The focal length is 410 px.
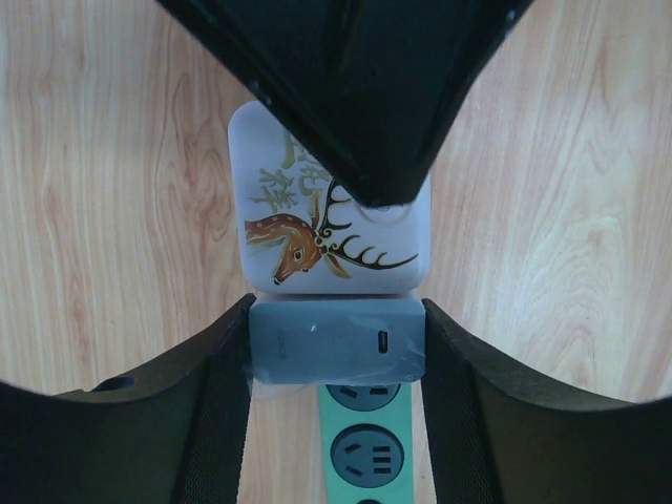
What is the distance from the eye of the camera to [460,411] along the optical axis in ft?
0.29

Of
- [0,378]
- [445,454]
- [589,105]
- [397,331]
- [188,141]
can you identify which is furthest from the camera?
[0,378]

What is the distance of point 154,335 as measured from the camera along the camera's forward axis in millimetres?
233

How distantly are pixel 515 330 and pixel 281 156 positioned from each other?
0.16 m

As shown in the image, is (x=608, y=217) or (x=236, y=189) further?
(x=608, y=217)

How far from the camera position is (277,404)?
0.24m

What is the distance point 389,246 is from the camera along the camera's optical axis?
0.12 metres

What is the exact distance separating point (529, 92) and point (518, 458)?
0.554 ft

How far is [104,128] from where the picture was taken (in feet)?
0.68

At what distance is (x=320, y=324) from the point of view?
0.12 meters

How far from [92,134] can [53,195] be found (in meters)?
0.04

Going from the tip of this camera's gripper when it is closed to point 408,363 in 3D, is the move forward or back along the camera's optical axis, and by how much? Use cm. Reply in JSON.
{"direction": "back", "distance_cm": 2.3}

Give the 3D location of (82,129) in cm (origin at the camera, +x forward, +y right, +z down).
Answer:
(20.8, -13.4, -6.4)

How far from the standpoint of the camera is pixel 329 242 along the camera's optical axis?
0.383ft

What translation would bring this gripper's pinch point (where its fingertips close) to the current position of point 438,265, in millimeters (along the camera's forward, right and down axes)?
(57, 49, -15)

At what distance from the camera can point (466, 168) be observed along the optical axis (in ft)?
0.63

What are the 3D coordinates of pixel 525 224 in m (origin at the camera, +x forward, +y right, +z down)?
(0.196, 0.088, -0.015)

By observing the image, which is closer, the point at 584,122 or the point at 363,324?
the point at 363,324

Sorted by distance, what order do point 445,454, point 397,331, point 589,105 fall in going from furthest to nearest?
point 589,105
point 397,331
point 445,454

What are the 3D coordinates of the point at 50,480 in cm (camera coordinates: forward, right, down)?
(4.4, -3.2, 2.5)

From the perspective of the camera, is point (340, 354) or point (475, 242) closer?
point (340, 354)

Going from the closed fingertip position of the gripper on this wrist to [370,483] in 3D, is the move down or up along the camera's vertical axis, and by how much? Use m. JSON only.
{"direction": "down", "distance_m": 0.096}

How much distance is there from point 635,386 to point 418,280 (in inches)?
6.73

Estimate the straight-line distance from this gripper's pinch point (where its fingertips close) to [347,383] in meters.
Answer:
0.03

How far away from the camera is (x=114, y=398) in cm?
6.4

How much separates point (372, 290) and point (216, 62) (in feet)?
0.47

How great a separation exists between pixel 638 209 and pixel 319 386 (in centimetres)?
17.2
